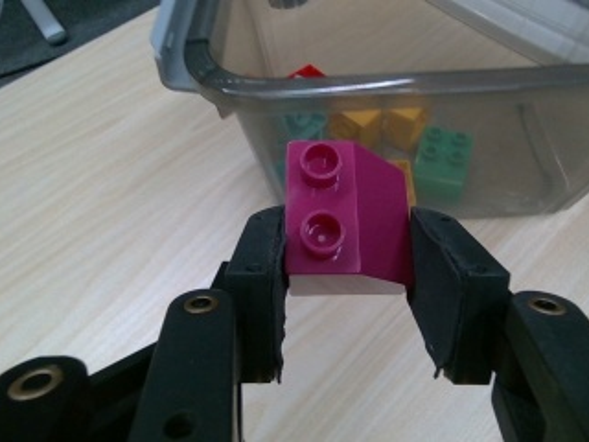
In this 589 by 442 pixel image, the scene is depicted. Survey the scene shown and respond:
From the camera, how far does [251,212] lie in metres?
0.274

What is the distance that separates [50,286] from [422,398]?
0.235m

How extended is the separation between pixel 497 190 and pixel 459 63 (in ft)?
0.514

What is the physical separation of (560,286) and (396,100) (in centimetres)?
16.8

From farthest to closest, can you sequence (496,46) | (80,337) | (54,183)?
(496,46), (54,183), (80,337)

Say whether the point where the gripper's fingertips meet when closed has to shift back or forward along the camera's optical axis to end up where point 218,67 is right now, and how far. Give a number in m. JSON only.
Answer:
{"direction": "forward", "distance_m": 0.041}

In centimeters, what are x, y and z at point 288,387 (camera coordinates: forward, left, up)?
(21.5, 0.3, -9.0)

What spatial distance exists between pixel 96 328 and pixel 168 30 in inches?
6.83

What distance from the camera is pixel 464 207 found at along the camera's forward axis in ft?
0.775

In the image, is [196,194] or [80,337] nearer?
[80,337]

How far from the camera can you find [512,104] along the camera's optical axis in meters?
0.140

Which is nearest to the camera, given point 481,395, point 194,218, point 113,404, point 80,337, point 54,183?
point 113,404

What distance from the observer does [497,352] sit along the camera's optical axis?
0.072m

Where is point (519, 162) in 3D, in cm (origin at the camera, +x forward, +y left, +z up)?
(19.0, -11.1, 2.9)

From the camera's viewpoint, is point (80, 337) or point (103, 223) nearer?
point (80, 337)

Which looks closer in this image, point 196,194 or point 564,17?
point 196,194

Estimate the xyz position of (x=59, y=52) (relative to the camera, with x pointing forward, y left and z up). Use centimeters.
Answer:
(140.9, 80.6, 58.1)

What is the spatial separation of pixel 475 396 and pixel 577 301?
0.084 metres

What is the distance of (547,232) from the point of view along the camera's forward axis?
24.4 centimetres

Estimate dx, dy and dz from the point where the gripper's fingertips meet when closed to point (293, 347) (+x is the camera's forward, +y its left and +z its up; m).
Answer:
(0.113, 0.016, -0.064)

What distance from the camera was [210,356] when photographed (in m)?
0.058

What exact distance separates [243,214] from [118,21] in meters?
1.530

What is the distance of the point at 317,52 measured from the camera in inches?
12.70

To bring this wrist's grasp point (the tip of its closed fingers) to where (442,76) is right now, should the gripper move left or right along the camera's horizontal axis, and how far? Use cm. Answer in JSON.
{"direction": "right", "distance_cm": 3.7}

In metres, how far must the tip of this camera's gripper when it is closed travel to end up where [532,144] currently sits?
0.119

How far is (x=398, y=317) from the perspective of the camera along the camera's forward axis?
0.747 feet

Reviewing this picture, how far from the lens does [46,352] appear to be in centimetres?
24.0
